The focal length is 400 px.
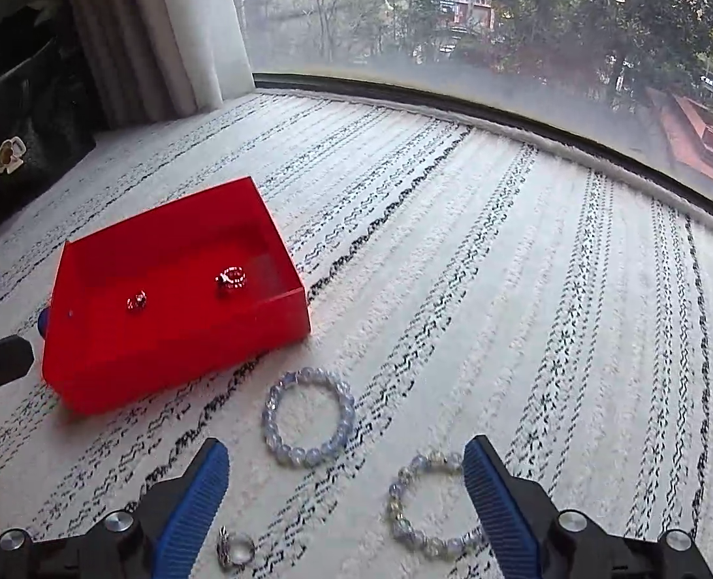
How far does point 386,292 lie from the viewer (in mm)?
333

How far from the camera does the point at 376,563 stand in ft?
0.618

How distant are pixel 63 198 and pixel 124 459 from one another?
1.650 ft

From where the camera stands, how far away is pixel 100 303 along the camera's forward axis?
0.336m

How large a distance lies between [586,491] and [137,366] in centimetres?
31.5

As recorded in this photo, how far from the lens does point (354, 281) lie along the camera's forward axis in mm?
343

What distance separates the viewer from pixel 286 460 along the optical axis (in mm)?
235

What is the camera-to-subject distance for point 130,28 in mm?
538

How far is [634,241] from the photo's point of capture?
38.6 centimetres

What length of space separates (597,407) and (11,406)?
0.499m

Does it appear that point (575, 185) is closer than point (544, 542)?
No

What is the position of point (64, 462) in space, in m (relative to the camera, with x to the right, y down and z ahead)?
(-0.224, 0.125, 0.225)

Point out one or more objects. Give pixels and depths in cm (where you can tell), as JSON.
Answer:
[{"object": "striped rug", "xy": [542, 292], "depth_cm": 33.0}, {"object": "loose ring", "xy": [235, 547]}, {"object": "beaded bracelet", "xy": [309, 416]}]

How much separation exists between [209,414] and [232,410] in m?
0.018

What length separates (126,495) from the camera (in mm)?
212

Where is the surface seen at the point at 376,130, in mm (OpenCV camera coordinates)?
(30, -237, 564)

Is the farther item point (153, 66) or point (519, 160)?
point (153, 66)

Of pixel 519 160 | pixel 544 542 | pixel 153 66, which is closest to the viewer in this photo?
pixel 544 542
